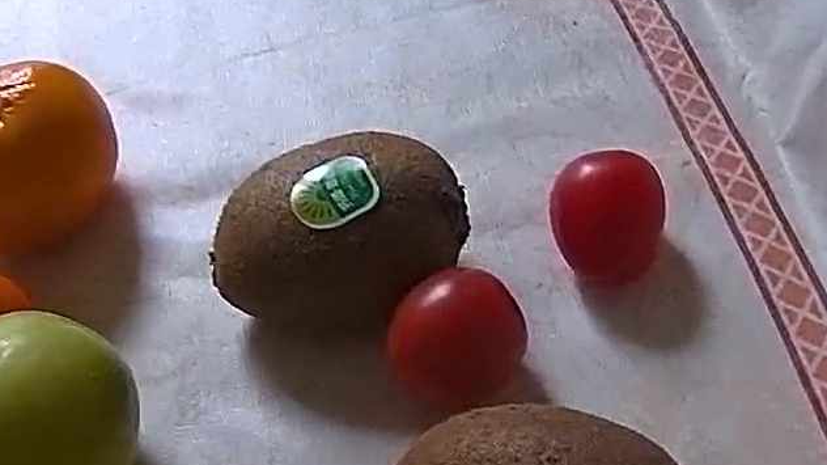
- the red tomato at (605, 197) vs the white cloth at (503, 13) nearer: The red tomato.
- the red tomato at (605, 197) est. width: 29 mm.
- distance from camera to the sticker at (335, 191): 229 mm.
